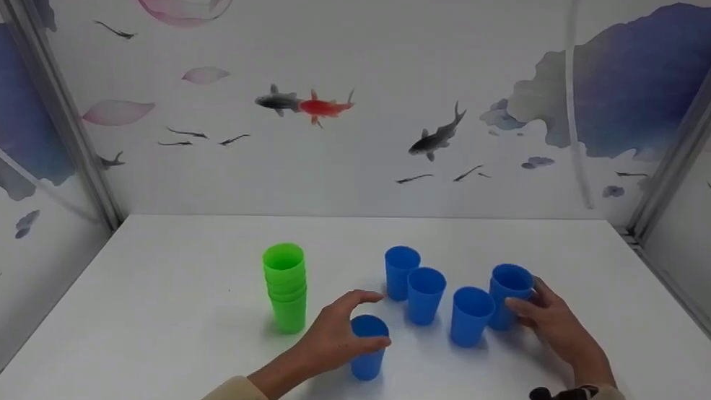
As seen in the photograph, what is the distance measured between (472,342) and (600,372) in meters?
0.170

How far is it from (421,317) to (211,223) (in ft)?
1.719

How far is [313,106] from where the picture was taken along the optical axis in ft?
2.491

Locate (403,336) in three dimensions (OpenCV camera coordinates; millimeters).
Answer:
(80, 223, 621)

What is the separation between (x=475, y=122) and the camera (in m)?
0.774

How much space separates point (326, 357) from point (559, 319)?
1.123 ft

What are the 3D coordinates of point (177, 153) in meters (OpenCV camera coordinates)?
(-0.379, -0.099, 0.814)

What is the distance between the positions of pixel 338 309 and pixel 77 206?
0.645m

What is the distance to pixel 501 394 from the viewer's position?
535mm

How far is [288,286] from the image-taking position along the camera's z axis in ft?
1.847

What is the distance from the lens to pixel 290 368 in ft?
1.386

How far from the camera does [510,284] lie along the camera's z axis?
1.916 feet

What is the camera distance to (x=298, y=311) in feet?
1.950

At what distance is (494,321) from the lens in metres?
0.634

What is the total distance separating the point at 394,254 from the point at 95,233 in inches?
25.99

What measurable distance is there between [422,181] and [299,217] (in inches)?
11.49

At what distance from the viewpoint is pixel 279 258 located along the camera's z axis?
0.554 metres

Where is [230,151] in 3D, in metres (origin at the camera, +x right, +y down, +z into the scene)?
(-0.263, -0.103, 0.810)
